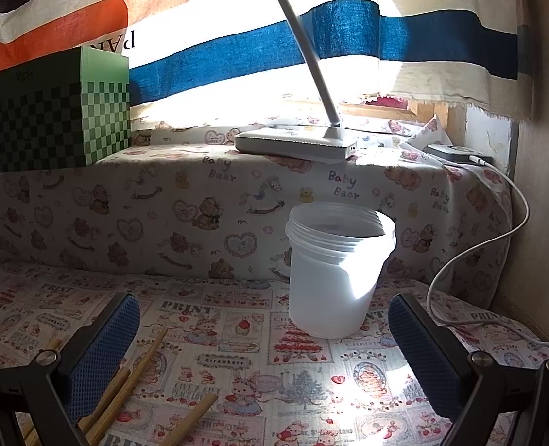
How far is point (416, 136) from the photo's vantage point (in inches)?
14.82

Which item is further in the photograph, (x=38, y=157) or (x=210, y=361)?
(x=38, y=157)

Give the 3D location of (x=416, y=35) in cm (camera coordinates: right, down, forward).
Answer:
(18.2, -23.2, 29.0)

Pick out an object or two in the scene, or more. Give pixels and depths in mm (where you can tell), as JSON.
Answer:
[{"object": "white cable", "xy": [527, 212]}, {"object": "white desk lamp", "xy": [299, 143], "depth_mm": 292}, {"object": "translucent white plastic jar", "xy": [338, 269], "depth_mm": 224}]

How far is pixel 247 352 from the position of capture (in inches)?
9.25

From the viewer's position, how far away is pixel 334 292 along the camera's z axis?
0.770 feet

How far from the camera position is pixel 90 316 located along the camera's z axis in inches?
9.49

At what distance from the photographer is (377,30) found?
254 millimetres

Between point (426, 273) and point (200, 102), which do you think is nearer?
point (426, 273)

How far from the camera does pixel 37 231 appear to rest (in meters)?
0.310

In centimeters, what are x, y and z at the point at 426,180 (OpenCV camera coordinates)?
(17.6, -4.7, 31.2)

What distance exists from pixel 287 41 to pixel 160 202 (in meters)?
0.255

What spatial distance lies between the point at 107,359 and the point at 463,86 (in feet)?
1.223

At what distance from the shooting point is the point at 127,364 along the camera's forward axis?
0.664 feet

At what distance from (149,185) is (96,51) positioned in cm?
17.1

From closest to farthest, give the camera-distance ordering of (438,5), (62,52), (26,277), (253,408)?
1. (253,408)
2. (62,52)
3. (438,5)
4. (26,277)

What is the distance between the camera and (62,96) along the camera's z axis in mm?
234

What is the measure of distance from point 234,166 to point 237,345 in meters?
0.173
